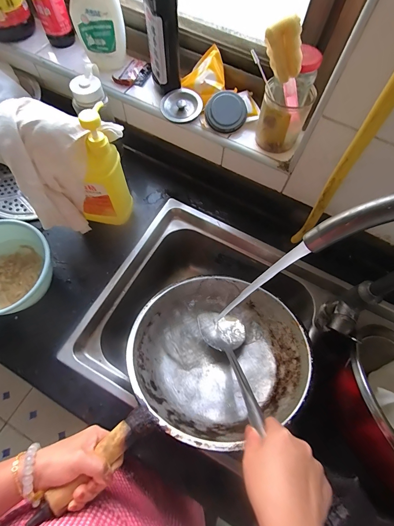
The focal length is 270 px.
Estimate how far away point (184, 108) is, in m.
0.558
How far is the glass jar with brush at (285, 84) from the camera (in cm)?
44.0
